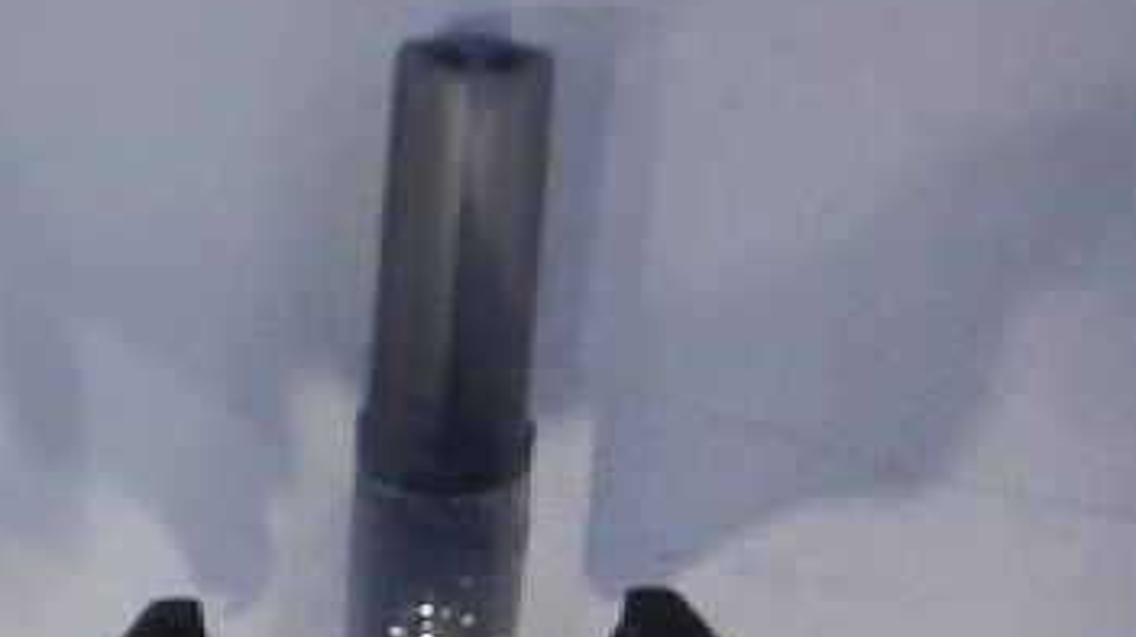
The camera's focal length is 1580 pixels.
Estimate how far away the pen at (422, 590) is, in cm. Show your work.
True span ≈ 1.4 cm
Endpoints: (350, 585), (518, 597)
Span in pixels = √((518 − 350)² + (597 − 585)²) = 168 px
Distance from the camera = focal length × true span / span in pixels = 1580 × 1.4 / 168 = 13.2 cm
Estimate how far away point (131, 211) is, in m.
0.126
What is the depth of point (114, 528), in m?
0.139
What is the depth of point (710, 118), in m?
0.120
